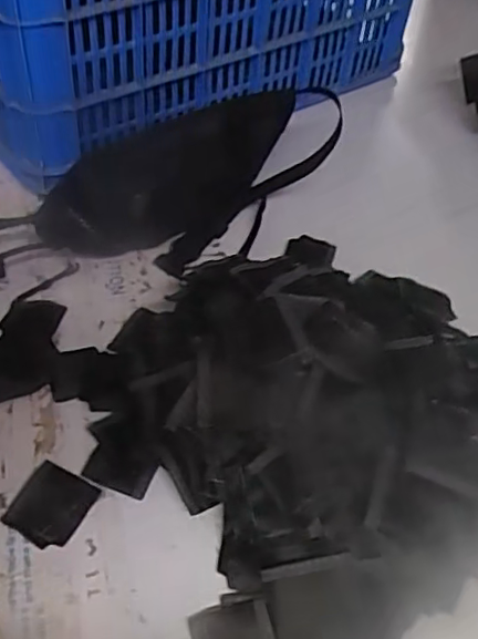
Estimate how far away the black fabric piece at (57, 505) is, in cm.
44.8
